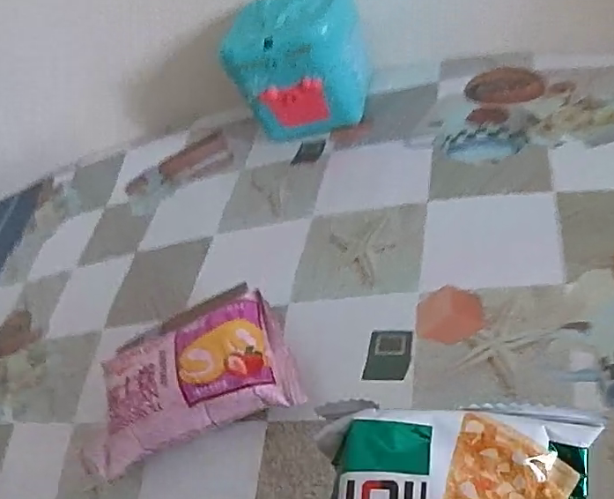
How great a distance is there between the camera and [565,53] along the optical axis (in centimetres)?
33.3

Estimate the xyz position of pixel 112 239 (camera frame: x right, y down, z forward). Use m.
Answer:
(-0.146, -0.014, 0.390)

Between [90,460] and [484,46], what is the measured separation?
367mm

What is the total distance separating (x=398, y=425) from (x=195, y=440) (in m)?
0.166

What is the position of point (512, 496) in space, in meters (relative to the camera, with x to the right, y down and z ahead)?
(0.038, 0.046, 0.089)

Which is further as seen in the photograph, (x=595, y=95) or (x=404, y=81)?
(x=404, y=81)

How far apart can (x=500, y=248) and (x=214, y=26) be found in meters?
0.287

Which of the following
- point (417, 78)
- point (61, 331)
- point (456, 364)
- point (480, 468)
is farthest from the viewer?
point (417, 78)

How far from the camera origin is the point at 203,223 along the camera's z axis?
351 millimetres

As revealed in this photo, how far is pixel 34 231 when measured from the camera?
1.522 feet

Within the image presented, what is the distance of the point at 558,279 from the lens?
22.3cm

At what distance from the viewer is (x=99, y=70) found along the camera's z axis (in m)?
0.442

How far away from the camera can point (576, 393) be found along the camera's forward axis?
18.5 centimetres

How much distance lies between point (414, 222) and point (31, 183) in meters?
0.457

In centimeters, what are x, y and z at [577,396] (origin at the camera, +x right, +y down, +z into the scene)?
(10.4, 5.4, 18.5)

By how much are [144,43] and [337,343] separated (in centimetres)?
31.9

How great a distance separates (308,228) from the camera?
30.6cm

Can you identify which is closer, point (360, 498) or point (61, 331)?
point (360, 498)

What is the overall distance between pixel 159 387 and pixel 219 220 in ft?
0.476

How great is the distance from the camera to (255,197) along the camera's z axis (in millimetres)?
347

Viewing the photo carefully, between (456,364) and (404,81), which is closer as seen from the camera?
(456,364)

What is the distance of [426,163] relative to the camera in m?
0.307

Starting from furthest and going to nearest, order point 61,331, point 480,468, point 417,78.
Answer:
point 417,78 → point 61,331 → point 480,468
